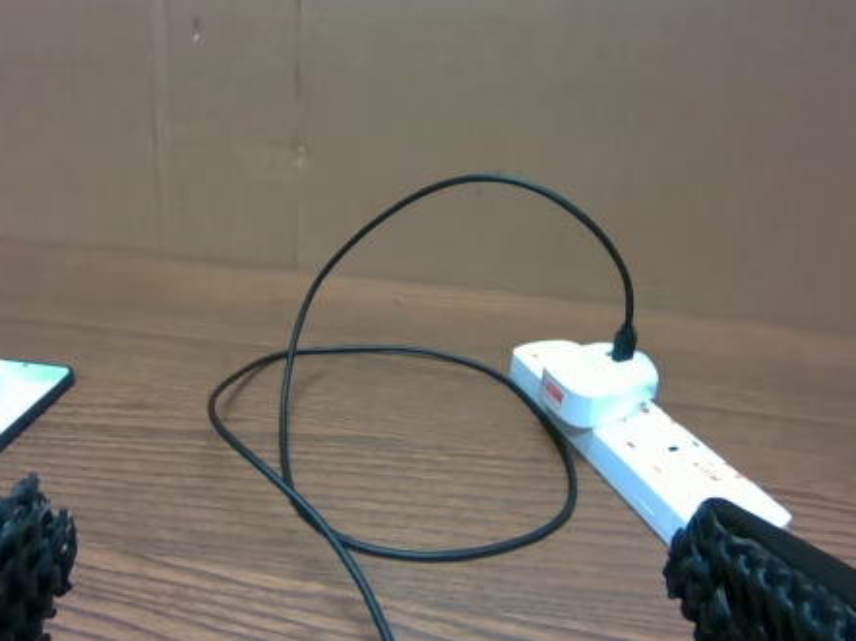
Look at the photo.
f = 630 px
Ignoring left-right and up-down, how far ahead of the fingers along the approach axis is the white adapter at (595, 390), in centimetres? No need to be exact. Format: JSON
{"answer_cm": 25}
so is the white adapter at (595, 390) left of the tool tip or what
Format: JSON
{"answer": false}
